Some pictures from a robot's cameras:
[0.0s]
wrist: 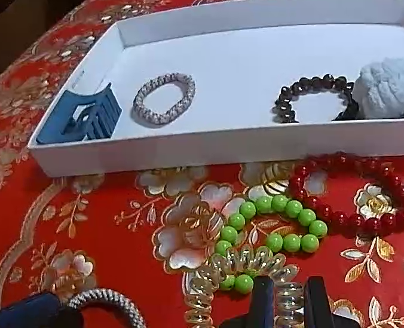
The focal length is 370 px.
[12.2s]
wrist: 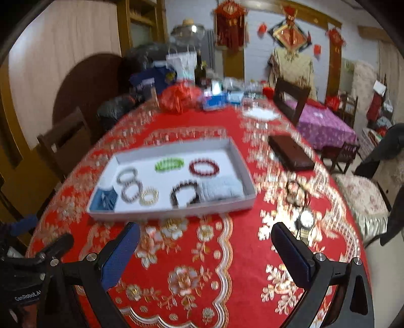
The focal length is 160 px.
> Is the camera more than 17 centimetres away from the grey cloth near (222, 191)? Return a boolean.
true
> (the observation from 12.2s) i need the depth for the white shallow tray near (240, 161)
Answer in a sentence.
Seen from the camera, the white shallow tray near (240, 161) lies at a depth of 34.3 centimetres.
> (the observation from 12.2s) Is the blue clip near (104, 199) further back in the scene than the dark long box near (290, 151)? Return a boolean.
false
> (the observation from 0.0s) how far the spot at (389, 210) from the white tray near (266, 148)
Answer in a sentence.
distance from the spot at (389, 210) to the white tray near (266, 148) is roughly 8.3 centimetres
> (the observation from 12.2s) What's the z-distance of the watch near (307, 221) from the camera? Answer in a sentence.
The camera is separated from the watch near (307, 221) by 22.8 centimetres.
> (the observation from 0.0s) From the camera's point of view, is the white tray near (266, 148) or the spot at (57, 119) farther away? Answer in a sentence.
Between the spot at (57, 119) and the white tray near (266, 148), the more distant from the lens is the spot at (57, 119).
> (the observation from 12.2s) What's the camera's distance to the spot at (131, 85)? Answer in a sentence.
The picture puts the spot at (131, 85) at a depth of 117.0 centimetres.
